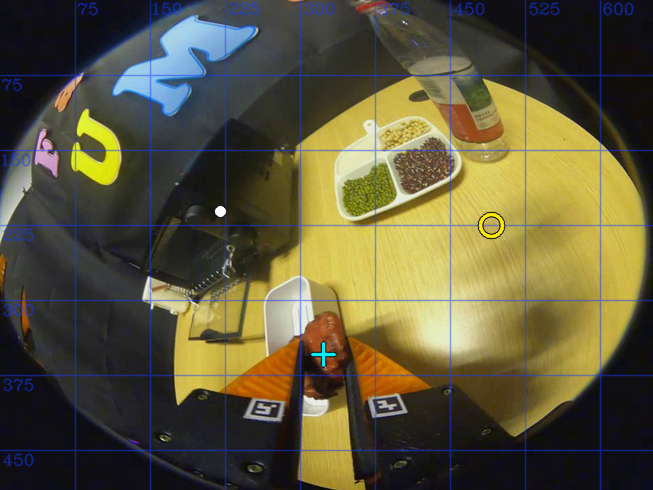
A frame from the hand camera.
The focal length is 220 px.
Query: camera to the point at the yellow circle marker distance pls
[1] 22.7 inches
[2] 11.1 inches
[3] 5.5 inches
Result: 3
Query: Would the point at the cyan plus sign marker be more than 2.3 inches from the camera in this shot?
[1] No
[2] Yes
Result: 2
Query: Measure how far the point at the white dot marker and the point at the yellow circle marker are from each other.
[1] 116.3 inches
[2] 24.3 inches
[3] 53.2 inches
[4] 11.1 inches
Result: 4
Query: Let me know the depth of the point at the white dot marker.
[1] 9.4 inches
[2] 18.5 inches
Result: 1
